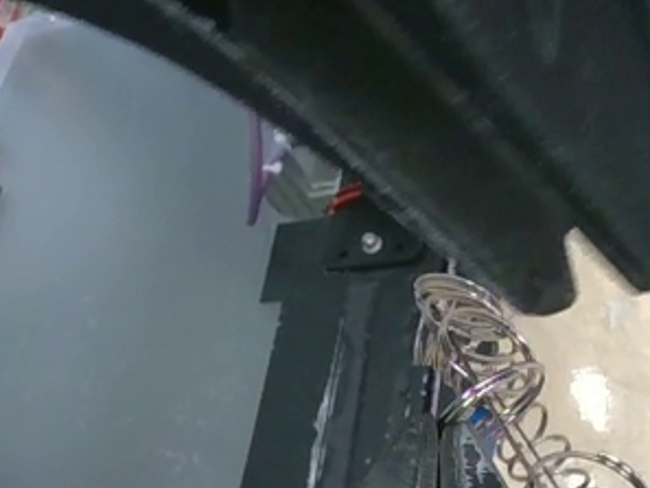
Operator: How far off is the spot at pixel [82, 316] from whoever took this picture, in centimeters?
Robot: 66.6 centimeters
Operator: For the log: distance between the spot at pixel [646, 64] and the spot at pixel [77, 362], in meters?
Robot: 0.579 meters
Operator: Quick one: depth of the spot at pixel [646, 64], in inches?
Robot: 4.5 inches
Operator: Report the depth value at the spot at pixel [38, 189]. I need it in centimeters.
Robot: 79.5 centimeters
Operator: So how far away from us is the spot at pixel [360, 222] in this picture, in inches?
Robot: 22.9 inches
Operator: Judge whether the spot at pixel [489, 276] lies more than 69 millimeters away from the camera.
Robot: yep
